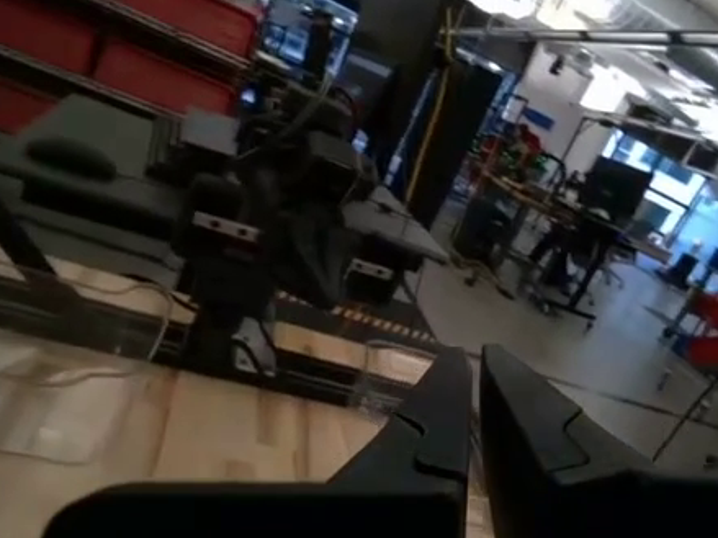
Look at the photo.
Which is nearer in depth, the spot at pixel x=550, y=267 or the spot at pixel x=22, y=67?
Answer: the spot at pixel x=22, y=67
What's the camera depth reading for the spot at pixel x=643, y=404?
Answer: about 3.59 m
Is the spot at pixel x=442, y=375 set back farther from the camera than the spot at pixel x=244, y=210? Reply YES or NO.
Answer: NO
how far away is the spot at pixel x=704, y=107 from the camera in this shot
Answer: about 5.05 m
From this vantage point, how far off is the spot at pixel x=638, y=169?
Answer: about 4.34 m
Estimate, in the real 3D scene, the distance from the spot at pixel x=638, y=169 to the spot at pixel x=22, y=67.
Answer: about 4.27 m
